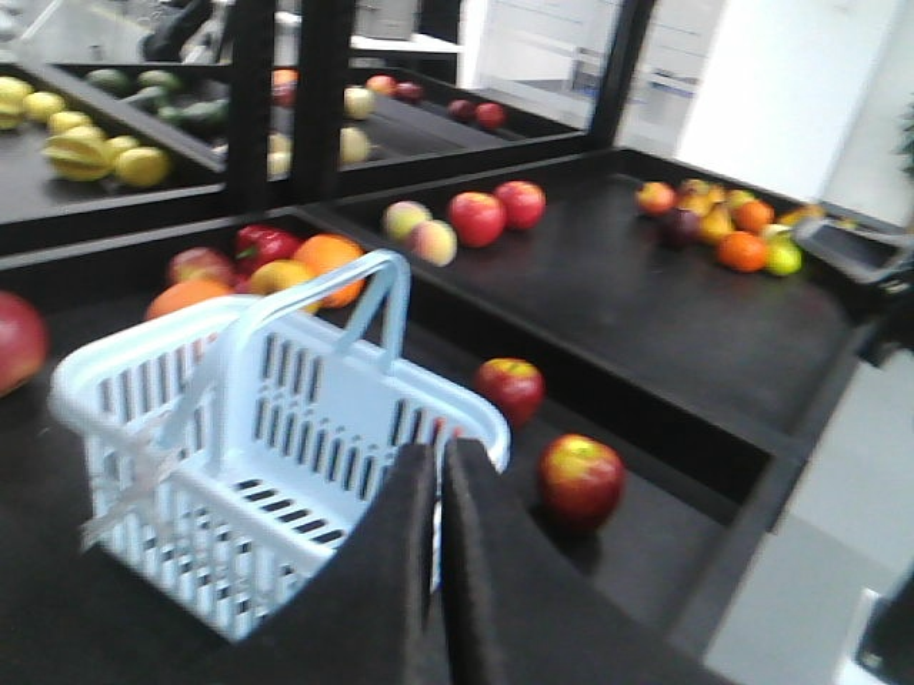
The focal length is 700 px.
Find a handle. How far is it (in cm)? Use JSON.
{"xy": [389, 284], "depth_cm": 52.2}
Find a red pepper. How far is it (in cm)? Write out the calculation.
Position in the image: (262, 243)
Opposite edges: (236, 254), (289, 233)
Size in pixels = √((289 - 236)² + (254 - 233)²) = 57 px
True size ≈ 7.7 cm
Distance = focal length × true size / size in pixels = 700 × 7.7 / 57 = 94.6 cm
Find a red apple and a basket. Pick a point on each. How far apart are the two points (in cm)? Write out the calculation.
Red apple: at (581, 471), depth ≈ 60.4 cm
Basket: at (243, 421), depth ≈ 63.8 cm
Gap in the image plane ≈ 30.2 cm
Depth gap = 63.8 - 60.4 = 3.4 cm
Distance = √(gap in the image plane² + depth gap²) = √(30.2² + 3.4²) = 30.4 cm
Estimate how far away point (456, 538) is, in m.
0.091
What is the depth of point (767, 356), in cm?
105.6
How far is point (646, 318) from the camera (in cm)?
108.7
